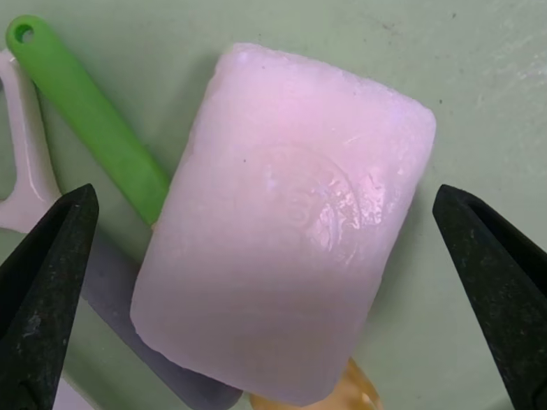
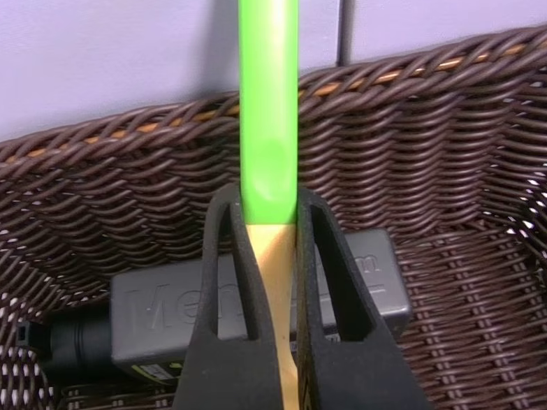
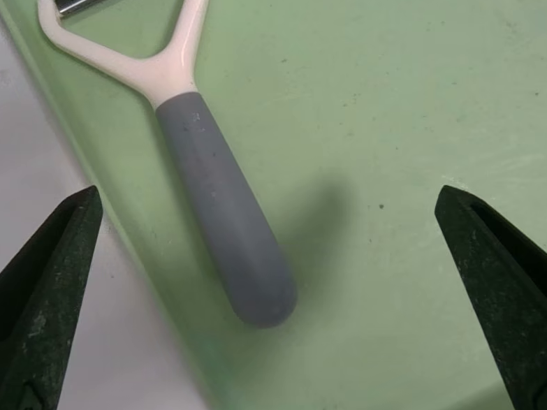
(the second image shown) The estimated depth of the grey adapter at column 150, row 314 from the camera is 0.152 metres.
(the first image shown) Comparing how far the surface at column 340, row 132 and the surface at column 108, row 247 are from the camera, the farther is the surface at column 108, row 247.
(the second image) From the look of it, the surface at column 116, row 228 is 0.189 metres from the camera.
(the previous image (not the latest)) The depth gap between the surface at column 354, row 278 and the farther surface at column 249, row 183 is 0.021 metres.
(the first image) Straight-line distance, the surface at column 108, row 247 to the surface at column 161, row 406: 0.070 metres.
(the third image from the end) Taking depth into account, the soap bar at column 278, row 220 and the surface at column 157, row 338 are 0.046 metres apart.
